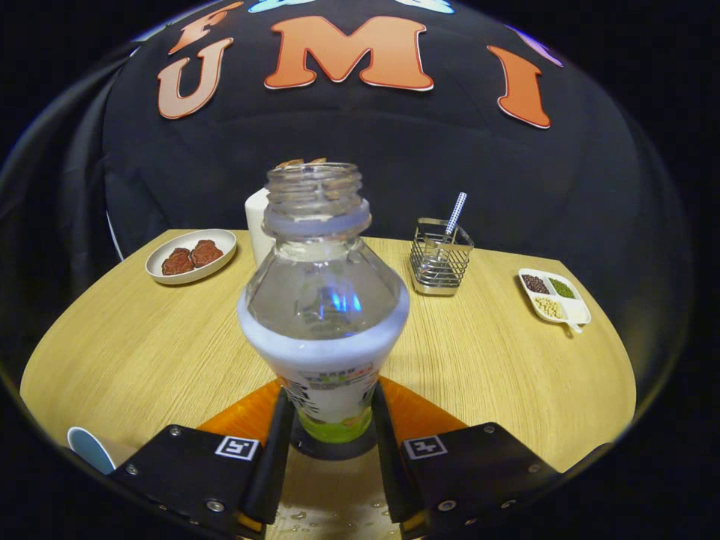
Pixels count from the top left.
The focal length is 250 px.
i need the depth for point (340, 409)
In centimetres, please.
9.7 cm
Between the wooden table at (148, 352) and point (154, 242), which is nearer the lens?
the wooden table at (148, 352)
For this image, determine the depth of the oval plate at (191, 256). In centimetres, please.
37.9 cm
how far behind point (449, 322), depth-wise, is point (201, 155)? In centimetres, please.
16.2 cm
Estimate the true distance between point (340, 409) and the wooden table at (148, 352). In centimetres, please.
28.6 cm
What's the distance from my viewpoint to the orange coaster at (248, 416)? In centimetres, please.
8.7 cm
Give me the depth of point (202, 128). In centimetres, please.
41.2 cm
